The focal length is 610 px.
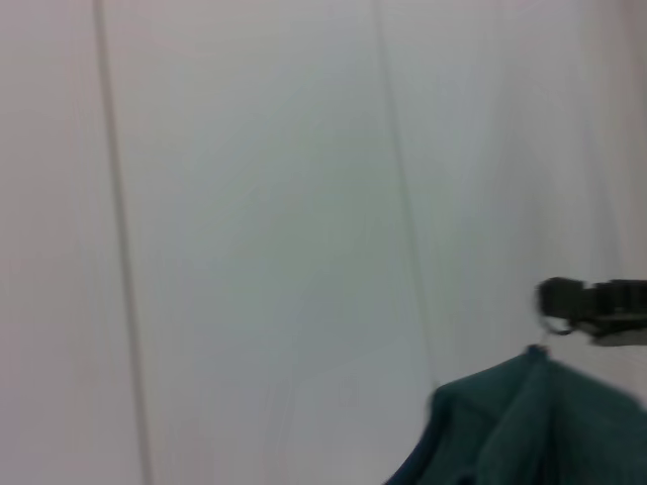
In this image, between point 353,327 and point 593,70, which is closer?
point 353,327

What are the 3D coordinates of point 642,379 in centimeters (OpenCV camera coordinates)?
(60.4, 24.9, 115.3)

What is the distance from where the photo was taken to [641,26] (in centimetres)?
156.3

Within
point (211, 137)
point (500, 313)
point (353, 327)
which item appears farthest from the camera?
point (500, 313)

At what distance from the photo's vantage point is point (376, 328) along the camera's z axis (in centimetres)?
64.5

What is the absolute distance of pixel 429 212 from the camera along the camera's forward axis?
29.51 inches

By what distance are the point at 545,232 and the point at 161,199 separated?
679 mm

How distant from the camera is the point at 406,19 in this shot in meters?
0.784

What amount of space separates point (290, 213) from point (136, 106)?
0.563 ft

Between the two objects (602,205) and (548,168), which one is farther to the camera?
(602,205)

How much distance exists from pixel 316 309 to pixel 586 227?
0.693 metres

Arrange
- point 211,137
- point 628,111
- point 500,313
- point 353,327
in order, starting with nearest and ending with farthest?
point 211,137, point 353,327, point 500,313, point 628,111

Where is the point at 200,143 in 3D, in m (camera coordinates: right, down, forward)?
(-0.098, -0.086, 0.521)

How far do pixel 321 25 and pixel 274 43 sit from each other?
0.275 ft

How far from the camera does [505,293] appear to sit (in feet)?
2.783

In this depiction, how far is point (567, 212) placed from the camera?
40.94 inches

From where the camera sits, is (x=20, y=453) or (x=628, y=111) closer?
(x=20, y=453)

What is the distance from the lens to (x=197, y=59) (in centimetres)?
53.3

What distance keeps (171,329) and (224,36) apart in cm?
26.9

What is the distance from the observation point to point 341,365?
1.962 ft

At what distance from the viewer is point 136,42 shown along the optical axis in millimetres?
492

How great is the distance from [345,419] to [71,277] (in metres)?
0.295

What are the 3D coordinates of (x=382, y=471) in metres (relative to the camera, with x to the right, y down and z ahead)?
(0.066, 0.225, 0.617)
